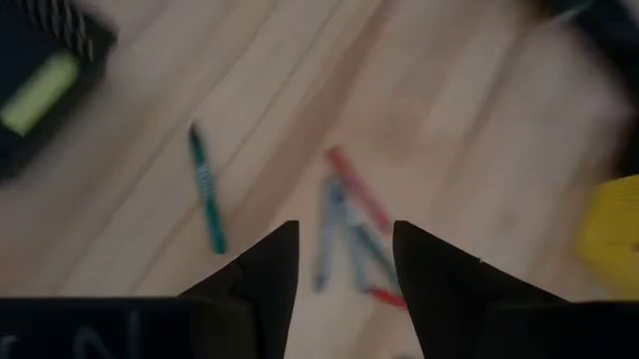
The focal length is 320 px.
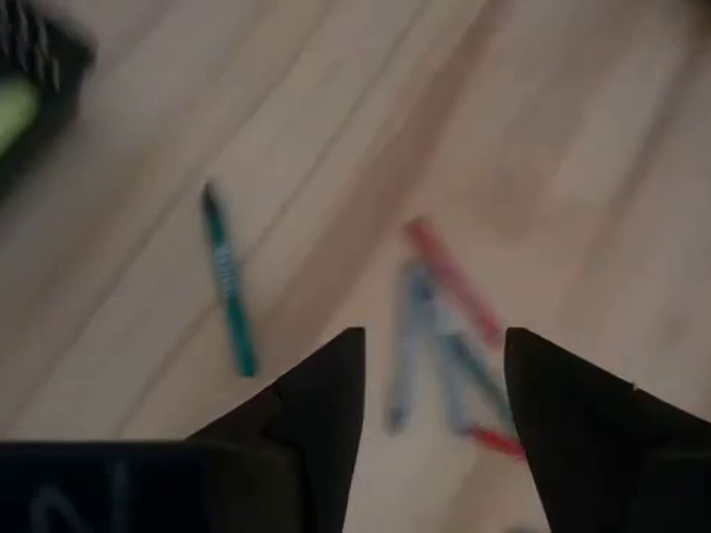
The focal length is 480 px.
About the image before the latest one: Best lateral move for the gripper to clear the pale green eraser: right.
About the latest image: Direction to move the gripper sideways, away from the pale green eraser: right.
